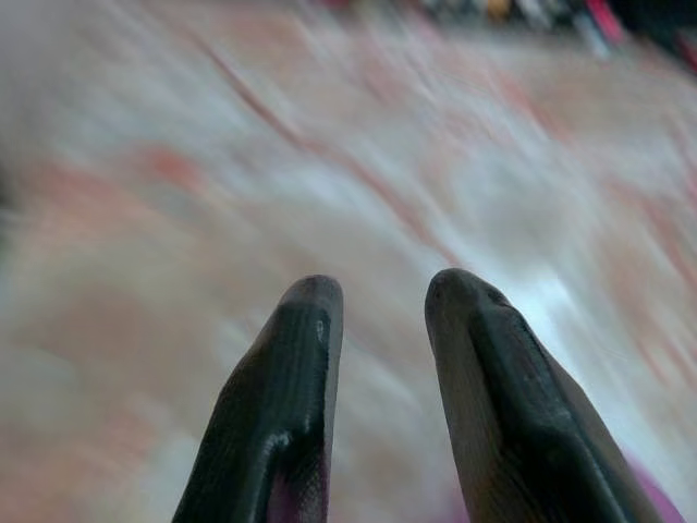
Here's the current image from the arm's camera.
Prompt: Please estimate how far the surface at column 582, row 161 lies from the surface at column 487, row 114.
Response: About 106 mm, straight-line.

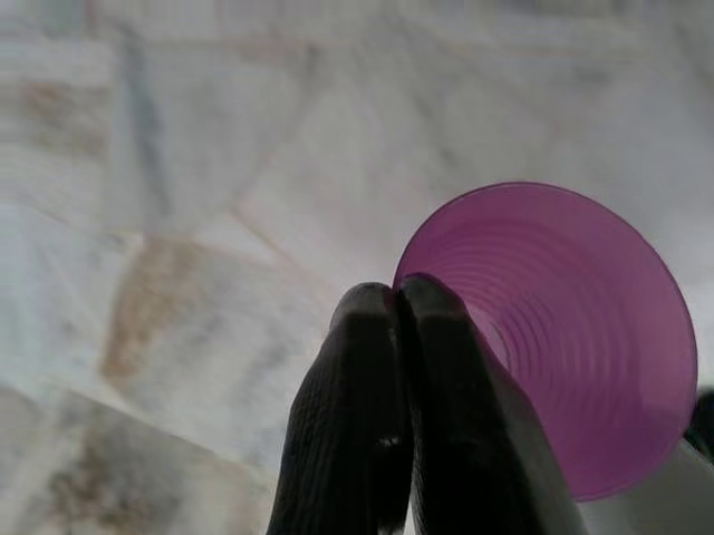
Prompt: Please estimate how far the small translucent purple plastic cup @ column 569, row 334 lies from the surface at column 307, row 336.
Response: About 568 mm, straight-line.

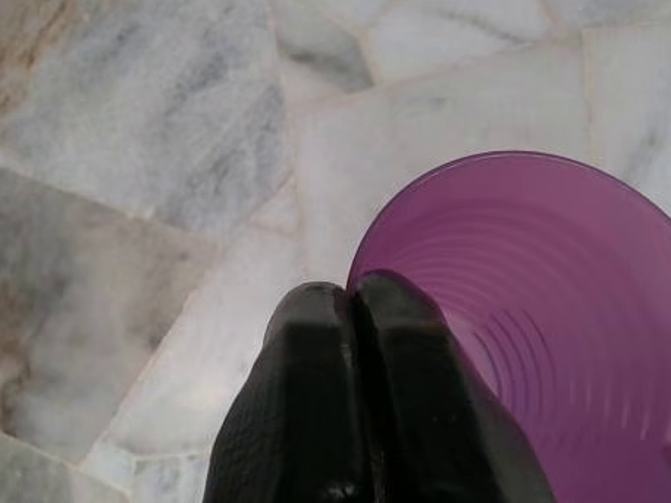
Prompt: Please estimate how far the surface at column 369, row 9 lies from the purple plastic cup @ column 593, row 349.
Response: About 614 mm, straight-line.

